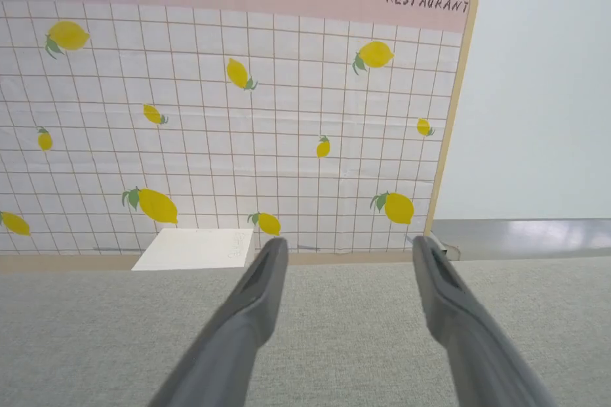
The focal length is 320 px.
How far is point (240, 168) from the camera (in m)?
0.734
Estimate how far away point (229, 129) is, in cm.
69.3
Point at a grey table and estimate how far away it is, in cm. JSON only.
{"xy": [50, 367], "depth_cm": 19.1}
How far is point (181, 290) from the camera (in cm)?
27.1
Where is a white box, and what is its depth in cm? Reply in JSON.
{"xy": [194, 249], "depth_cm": 71.8}
